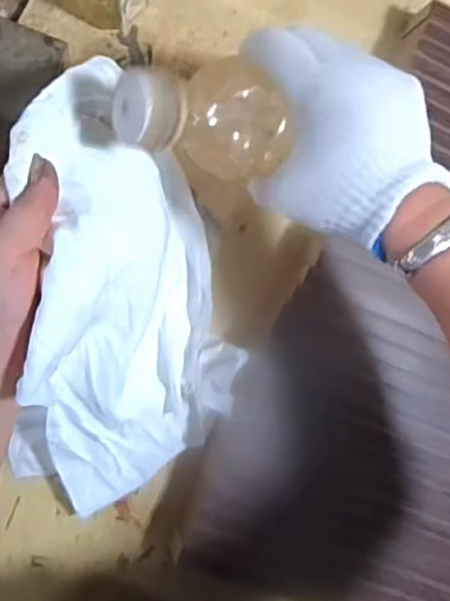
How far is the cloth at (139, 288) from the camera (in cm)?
42.1
